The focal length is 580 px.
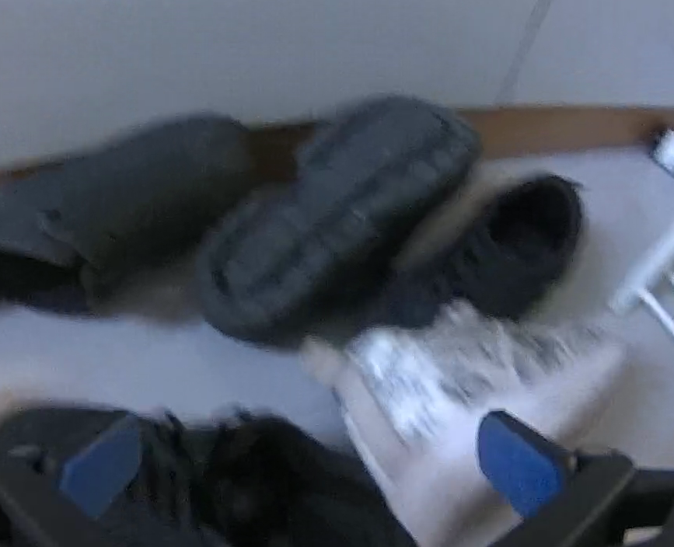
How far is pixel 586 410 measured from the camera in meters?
0.273

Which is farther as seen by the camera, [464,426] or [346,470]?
[346,470]

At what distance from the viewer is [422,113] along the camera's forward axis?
0.437 metres

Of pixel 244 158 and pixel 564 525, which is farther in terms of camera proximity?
pixel 244 158

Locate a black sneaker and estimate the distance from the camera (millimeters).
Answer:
(251, 478), 287 millimeters

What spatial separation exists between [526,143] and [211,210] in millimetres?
387

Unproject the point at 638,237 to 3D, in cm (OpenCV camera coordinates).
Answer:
(35.7, -4.3, 61.1)

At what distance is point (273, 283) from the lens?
0.386 meters

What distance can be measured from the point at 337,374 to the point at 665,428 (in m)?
0.378

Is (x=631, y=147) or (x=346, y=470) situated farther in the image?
(x=631, y=147)

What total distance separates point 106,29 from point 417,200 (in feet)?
0.790

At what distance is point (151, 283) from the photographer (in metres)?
0.446

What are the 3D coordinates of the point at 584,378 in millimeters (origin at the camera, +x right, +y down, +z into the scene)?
(136, 57, 290)

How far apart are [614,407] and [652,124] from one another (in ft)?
1.429

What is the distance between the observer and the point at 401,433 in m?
0.236

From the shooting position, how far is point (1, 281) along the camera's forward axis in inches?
13.90

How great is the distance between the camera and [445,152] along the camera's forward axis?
1.339 ft

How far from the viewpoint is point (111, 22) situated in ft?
1.058
